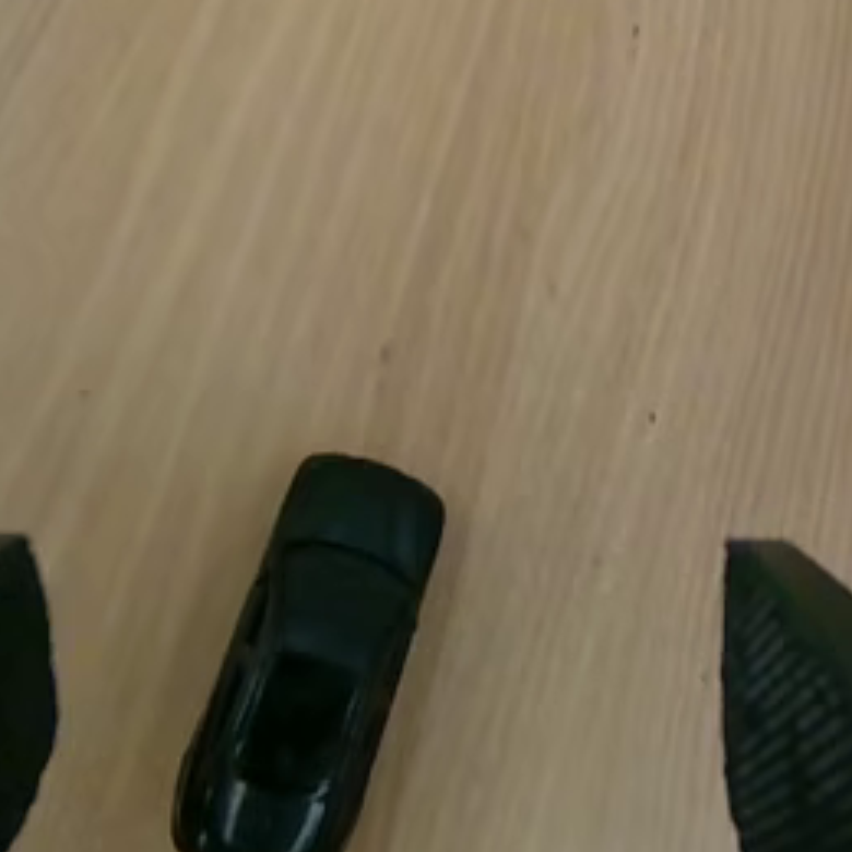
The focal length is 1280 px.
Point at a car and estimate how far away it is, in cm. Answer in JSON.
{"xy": [316, 666], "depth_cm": 19.3}
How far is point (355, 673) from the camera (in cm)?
19.4
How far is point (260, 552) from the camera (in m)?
0.218
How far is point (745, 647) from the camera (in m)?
0.110
